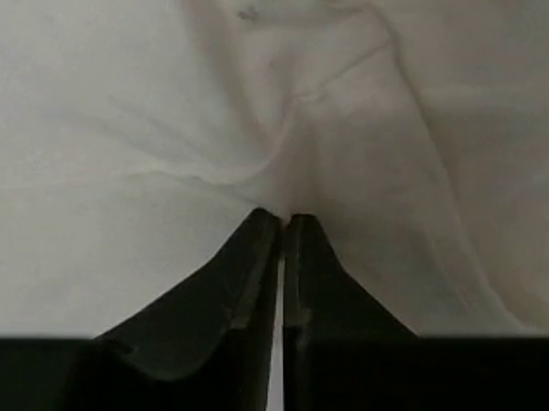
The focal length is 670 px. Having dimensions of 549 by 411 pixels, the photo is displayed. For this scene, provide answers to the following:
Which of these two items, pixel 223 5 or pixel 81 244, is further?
pixel 81 244

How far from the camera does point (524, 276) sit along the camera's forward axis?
0.157m

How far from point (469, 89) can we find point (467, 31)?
0.012 meters

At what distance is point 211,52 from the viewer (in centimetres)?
14.1

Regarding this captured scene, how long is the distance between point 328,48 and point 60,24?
5.9 cm

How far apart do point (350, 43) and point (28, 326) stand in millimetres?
121

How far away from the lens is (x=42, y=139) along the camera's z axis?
0.161 m

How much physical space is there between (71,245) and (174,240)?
29 millimetres

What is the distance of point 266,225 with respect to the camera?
0.142 metres

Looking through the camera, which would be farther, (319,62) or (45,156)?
(45,156)

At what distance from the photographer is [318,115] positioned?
143mm

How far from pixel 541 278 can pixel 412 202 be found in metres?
0.037

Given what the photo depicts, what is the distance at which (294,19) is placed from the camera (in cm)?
13.4

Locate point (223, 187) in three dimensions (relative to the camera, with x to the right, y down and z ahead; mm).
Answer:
(-12, -4, 157)

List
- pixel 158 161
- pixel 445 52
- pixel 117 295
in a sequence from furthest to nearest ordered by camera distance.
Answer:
pixel 117 295
pixel 158 161
pixel 445 52

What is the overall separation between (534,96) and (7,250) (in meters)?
0.137

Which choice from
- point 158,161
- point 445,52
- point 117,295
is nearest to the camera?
point 445,52

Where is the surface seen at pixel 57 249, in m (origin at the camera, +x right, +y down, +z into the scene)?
(-0.056, 0.011, 0.179)

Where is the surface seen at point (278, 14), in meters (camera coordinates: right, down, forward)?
(0.001, -0.039, 0.134)

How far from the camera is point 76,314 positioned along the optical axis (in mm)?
186

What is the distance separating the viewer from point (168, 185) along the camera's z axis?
0.528 ft

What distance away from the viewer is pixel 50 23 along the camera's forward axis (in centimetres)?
14.6

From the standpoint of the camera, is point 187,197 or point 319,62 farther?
point 187,197
